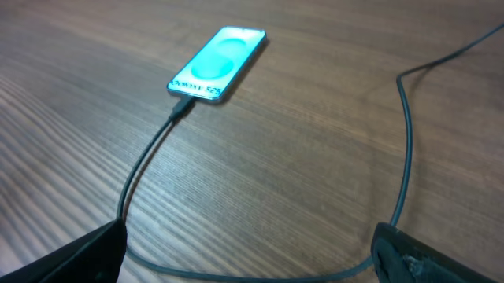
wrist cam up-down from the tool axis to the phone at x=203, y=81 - up by 14 millimeters
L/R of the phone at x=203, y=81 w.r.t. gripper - left
